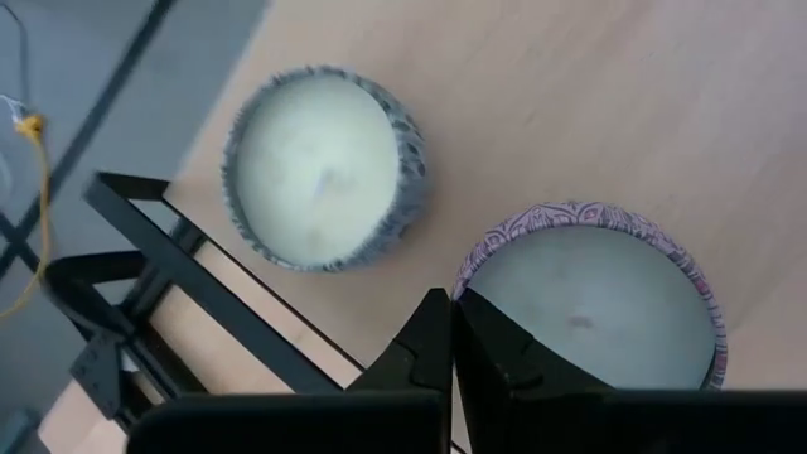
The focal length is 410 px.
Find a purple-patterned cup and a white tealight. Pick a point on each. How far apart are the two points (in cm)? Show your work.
Purple-patterned cup: pixel (578, 266), depth ≈ 11.5 cm
White tealight: pixel (318, 149), depth ≈ 11.5 cm
Difference in the image plane ≈ 8.0 cm
Depth difference = 11.5 - 11.5 = 0.0 cm
Straight-line distance = √(difference in the image plane² + depth difference²) = √(8.0² + 0.0²) = 8.0 cm
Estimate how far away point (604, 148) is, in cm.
25.8
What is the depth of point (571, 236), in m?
0.115
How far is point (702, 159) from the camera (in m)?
0.244
